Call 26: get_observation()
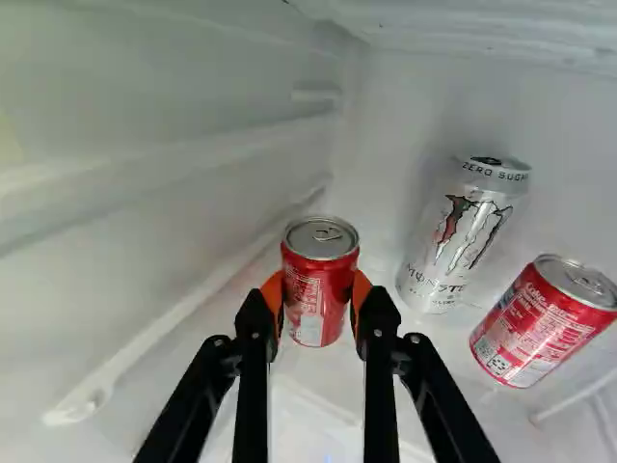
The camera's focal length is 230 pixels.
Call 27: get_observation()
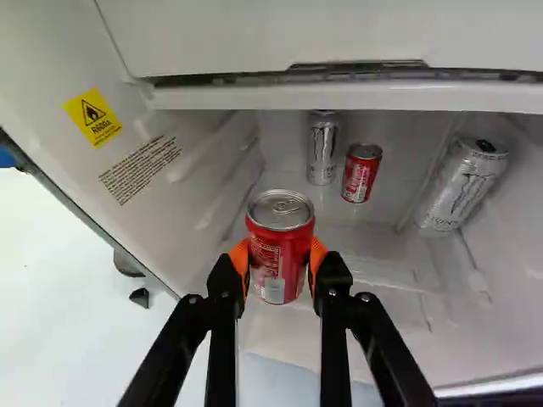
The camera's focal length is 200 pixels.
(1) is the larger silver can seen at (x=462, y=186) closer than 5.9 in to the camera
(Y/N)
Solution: N
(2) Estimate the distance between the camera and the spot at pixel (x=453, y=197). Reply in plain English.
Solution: Its depth is about 10.6 in.
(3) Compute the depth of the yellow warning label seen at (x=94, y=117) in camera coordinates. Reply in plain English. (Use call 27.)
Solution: The camera is 5.7 in from the yellow warning label seen at (x=94, y=117).
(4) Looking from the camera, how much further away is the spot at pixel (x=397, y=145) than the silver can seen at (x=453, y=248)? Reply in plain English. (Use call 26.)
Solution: By about 1.7 in.
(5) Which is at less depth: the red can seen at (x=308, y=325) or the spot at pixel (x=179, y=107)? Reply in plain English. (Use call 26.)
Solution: That would be the spot at pixel (x=179, y=107).
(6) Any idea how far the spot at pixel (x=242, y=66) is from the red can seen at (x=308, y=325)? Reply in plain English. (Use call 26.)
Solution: Somewhere around 5.8 in.
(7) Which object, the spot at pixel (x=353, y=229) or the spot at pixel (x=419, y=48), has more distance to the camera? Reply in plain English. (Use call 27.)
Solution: The spot at pixel (x=353, y=229) sits farther back.
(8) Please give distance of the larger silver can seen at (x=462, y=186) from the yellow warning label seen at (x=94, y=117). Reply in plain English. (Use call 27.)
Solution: Around 15.2 in, point to point.
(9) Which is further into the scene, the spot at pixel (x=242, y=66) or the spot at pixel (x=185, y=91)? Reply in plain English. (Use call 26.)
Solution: The spot at pixel (x=242, y=66), I'd say.
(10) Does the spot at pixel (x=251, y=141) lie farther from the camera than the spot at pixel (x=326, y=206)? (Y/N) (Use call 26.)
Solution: N
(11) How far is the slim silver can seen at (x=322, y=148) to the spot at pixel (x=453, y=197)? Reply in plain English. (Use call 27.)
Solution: That's roughly 8.3 in.
